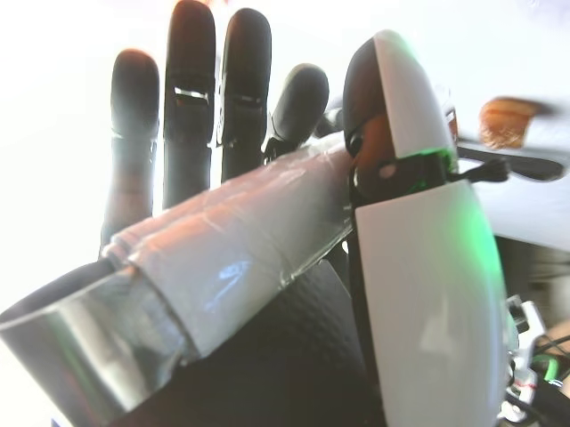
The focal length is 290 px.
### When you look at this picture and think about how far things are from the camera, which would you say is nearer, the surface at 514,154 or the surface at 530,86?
The surface at 530,86 is nearer the lens.

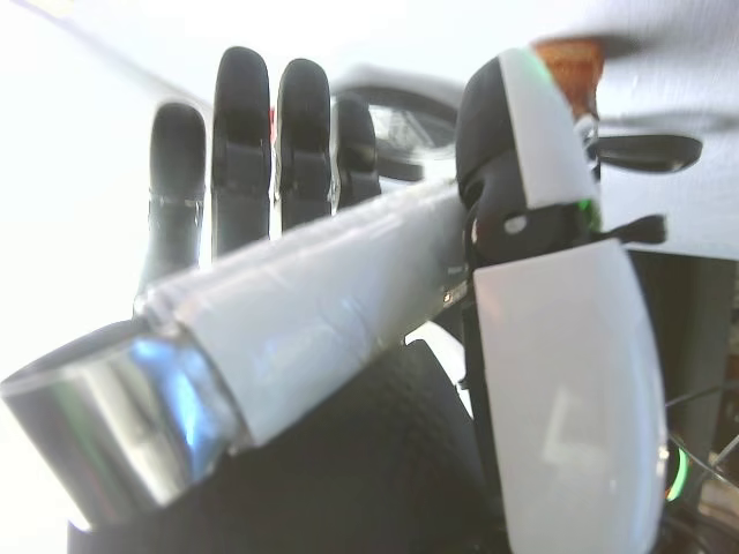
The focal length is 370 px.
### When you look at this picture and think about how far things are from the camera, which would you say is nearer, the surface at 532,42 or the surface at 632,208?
The surface at 532,42 is nearer the lens.

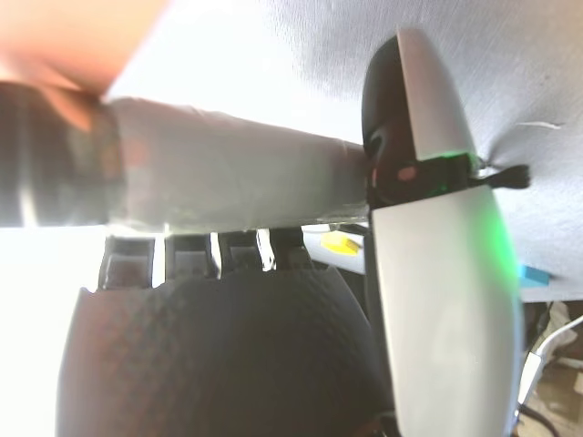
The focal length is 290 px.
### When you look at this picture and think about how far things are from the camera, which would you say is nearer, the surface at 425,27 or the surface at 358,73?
The surface at 425,27 is nearer the lens.

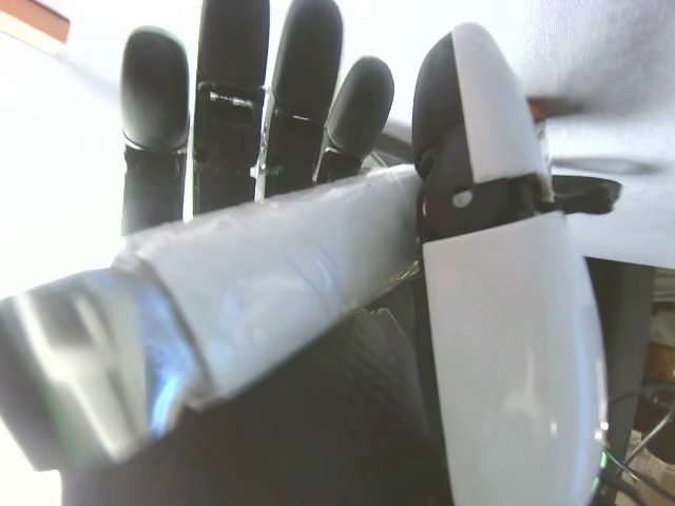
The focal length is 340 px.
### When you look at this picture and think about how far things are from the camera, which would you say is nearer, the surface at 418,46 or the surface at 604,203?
The surface at 418,46 is nearer the lens.

